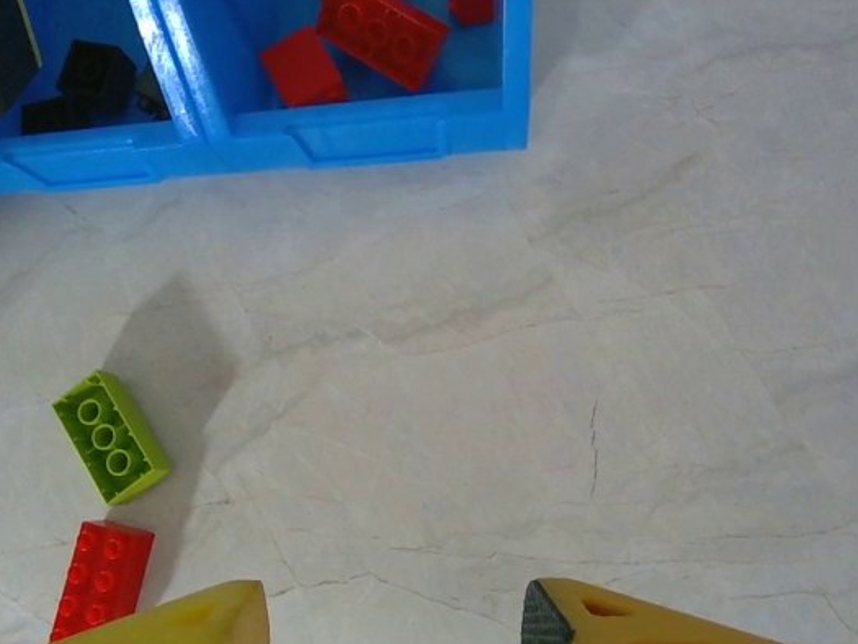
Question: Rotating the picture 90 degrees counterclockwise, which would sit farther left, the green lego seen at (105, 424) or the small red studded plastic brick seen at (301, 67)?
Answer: The small red studded plastic brick

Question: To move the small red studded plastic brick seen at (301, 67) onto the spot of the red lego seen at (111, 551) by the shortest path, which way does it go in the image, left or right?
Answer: Left

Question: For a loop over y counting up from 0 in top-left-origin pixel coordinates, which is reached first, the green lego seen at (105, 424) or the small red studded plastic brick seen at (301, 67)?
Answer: The small red studded plastic brick

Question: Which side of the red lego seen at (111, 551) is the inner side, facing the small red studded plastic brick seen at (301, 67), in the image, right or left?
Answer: Right

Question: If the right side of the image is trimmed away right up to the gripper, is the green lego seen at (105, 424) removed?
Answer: No

